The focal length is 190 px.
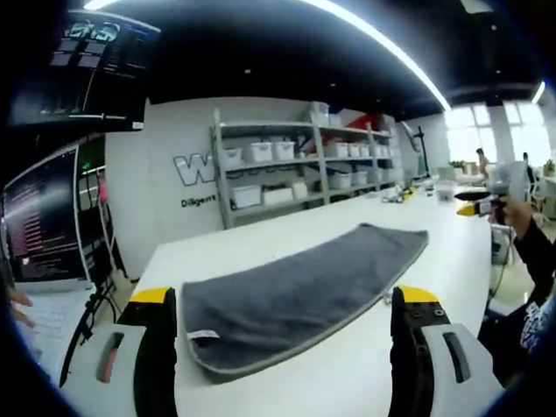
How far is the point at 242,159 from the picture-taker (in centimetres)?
245.7

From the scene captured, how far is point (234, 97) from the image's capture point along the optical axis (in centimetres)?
268.5

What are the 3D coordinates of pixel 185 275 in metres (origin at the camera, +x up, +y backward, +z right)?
(-0.213, -0.517, -0.297)

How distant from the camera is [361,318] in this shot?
251mm

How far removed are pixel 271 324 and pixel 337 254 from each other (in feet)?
0.990

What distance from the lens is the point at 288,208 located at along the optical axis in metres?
3.186

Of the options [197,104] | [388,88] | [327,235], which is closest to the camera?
[327,235]

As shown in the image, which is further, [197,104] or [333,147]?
[333,147]

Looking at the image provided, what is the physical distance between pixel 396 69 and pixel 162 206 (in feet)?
14.873

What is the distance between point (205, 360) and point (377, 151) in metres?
4.226

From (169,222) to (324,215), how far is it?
7.105ft

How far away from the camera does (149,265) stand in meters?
0.626

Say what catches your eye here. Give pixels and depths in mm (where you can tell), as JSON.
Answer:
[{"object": "grey towel", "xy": [300, 292], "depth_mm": 360}, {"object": "shelving", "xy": [296, 165]}, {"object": "white table", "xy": [436, 252], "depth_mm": 367}]

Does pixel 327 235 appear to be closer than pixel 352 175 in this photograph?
Yes

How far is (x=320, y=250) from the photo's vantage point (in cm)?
57.7

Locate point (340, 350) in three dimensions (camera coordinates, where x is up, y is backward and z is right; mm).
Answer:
(-200, -196, 86)

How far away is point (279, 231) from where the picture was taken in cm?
90.2

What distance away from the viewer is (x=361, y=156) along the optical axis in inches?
127.04
